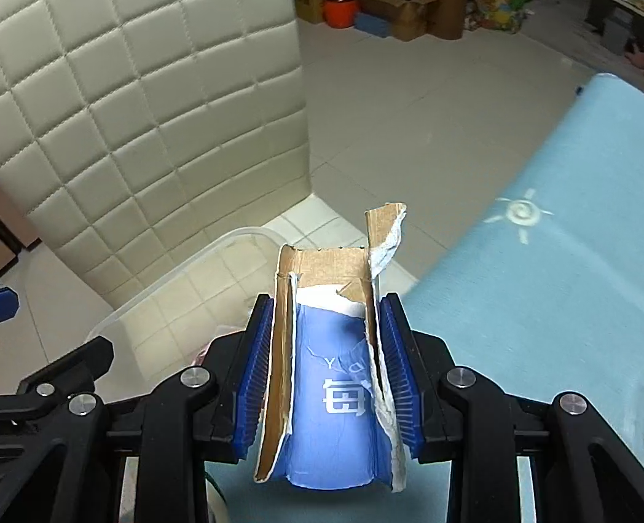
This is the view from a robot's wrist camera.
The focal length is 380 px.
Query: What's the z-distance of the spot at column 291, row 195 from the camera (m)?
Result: 0.61 metres.
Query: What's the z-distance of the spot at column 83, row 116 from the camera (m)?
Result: 0.31 metres.
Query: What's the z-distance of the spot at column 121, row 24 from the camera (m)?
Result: 0.28 metres.
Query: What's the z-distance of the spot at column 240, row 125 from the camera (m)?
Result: 0.45 metres.
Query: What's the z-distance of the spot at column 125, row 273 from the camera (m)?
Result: 0.48 metres.
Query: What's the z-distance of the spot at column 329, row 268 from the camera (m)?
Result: 0.13 metres.
